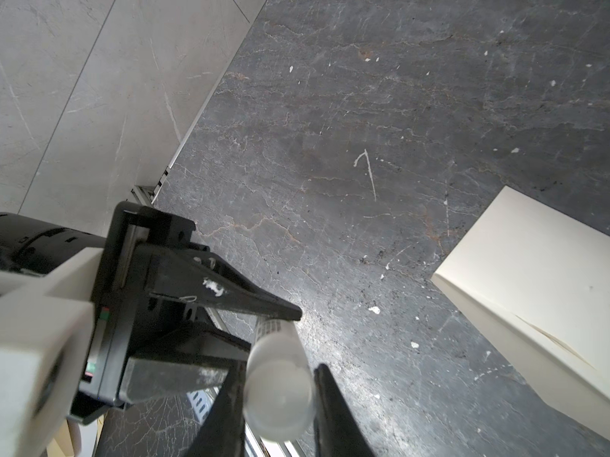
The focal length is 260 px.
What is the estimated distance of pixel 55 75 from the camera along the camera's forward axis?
393 mm

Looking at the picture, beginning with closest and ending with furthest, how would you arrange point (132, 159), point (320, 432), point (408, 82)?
1. point (320, 432)
2. point (408, 82)
3. point (132, 159)

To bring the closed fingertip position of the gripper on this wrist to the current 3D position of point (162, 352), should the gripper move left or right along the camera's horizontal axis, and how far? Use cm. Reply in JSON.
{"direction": "left", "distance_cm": 6.0}

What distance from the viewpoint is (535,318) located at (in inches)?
10.25

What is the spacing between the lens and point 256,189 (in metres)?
0.43

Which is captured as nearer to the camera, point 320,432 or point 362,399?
point 320,432

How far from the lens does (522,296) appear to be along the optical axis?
0.27m

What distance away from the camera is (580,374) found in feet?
0.80

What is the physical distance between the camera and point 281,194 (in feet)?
1.32

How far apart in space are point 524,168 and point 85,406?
1.282ft

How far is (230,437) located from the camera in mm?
61

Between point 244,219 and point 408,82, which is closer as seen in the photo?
point 408,82

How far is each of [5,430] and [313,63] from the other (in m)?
0.47

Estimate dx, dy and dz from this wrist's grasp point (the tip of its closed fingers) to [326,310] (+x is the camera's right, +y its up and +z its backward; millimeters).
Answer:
(36, -52, -251)

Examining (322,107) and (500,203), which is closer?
(500,203)

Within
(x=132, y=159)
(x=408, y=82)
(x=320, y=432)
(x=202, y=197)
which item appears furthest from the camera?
(x=132, y=159)

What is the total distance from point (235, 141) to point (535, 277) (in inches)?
17.59

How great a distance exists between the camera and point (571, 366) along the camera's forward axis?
0.808 ft

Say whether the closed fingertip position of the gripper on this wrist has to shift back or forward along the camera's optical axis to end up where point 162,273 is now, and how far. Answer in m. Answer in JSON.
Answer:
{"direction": "forward", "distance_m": 0.022}

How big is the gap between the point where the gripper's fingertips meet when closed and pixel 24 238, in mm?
161

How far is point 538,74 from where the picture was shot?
290 mm

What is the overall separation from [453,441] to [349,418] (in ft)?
0.94

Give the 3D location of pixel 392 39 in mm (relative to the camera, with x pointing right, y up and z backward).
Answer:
(117, 243, -364)

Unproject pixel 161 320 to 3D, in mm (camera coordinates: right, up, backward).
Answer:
(-78, -47, -132)

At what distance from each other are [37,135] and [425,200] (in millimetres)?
641

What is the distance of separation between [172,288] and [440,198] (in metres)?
0.29

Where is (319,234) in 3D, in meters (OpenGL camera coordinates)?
(0.017, -0.008, -0.366)
